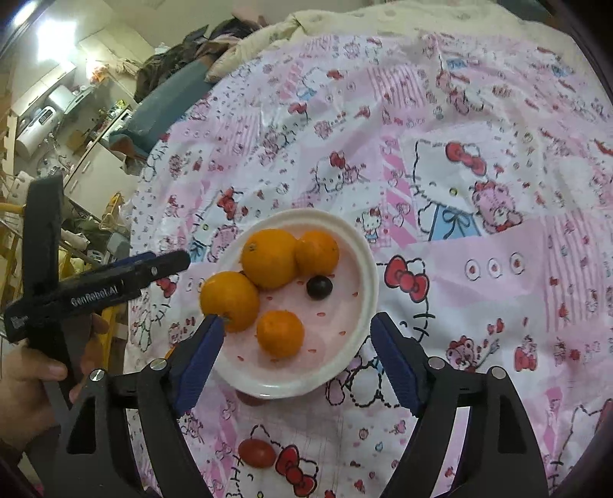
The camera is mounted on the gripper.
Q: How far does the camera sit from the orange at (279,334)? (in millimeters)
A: Around 193 millimeters.
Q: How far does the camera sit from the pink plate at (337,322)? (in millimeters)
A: Around 207 millimeters.
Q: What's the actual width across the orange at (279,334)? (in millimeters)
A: I'd estimate 42 millimeters.
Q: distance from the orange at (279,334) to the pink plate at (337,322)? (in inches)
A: approx 2.1 inches
